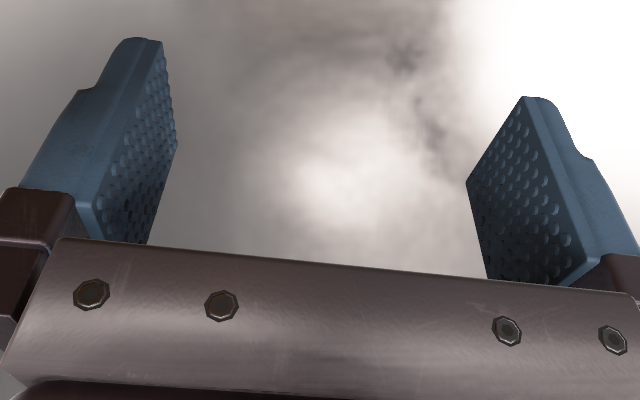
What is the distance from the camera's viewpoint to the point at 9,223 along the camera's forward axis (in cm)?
7.1

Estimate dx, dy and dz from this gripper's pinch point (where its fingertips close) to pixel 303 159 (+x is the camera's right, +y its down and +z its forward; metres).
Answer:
(-0.012, 0.006, 0.058)

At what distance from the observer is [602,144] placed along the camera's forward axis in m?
0.176

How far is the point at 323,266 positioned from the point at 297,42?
9.7cm

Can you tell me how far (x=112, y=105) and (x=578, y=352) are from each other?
0.318ft

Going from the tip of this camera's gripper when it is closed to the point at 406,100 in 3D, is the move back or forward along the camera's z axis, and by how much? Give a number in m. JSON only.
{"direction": "forward", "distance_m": 0.032}

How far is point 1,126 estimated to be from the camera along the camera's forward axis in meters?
0.177

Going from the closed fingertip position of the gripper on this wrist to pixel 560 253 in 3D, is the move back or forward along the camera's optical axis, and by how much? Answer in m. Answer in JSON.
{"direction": "back", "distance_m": 0.033}

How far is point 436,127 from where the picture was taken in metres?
0.171

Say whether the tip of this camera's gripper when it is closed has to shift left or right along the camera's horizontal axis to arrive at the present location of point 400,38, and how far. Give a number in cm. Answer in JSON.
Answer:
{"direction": "right", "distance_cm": 2.1}

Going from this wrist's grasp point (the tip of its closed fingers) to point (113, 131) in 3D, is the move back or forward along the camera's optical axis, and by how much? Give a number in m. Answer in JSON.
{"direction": "back", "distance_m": 0.041}

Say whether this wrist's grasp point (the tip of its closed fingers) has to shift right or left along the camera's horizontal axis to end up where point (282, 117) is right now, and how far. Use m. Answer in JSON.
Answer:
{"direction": "left", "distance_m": 0.019}

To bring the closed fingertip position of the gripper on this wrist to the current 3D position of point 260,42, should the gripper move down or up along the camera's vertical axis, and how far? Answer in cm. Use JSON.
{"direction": "up", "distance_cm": 2.9}

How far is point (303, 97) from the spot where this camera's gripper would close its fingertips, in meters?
0.037

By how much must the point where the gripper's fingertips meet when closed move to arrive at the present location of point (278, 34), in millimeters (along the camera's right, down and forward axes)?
(-18, -30, 12)

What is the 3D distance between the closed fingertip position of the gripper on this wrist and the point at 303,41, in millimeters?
33

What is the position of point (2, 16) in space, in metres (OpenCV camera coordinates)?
(-0.100, -0.058, 0.139)

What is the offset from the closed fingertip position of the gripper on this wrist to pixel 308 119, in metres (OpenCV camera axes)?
(-0.009, -0.008, 0.040)

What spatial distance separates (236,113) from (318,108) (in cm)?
3.2

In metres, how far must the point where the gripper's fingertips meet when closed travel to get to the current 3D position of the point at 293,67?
0.034
